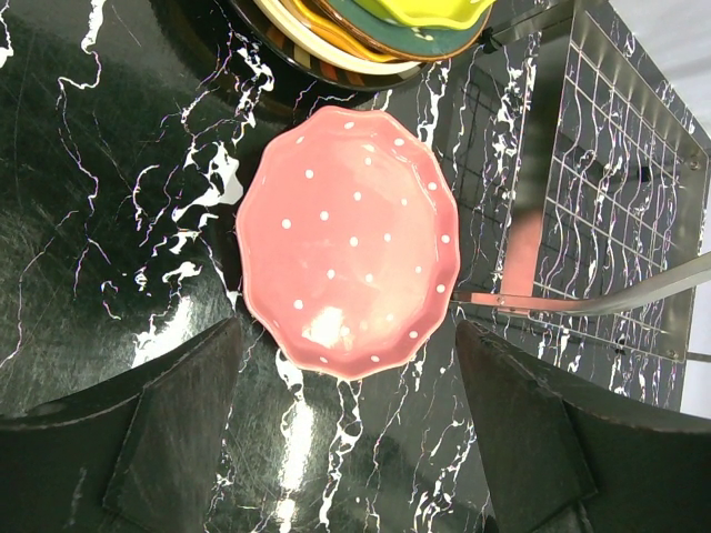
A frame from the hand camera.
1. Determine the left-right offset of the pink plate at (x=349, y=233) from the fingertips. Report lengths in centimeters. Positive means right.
-0.5
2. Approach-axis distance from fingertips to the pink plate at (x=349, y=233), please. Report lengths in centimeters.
14.9
